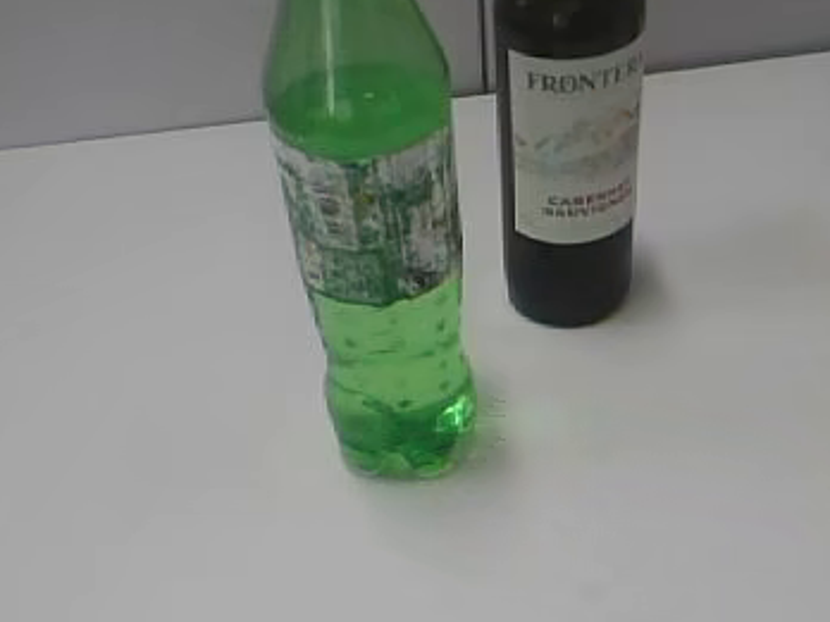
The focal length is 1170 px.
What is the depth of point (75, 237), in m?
0.63
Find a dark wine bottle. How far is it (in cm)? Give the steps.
Location: (568, 1)
Edges: (502, 131), (638, 131)
Size in pixels = 638 - 502 = 136 px
True size ~ 5.6 cm
Distance from the camera = focal length * true size / size in pixels = 1170 * 5.6 / 136 = 48.2 cm
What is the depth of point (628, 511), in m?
0.48
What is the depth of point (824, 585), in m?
0.45
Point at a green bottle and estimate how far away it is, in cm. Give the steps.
Location: (358, 77)
Edges: (290, 211), (457, 198)
Size in pixels = sqrt((457 - 290)**2 + (211 - 198)**2) = 168 px
True size ~ 5.7 cm
Distance from the camera = focal length * true size / size in pixels = 1170 * 5.7 / 168 = 39.7 cm
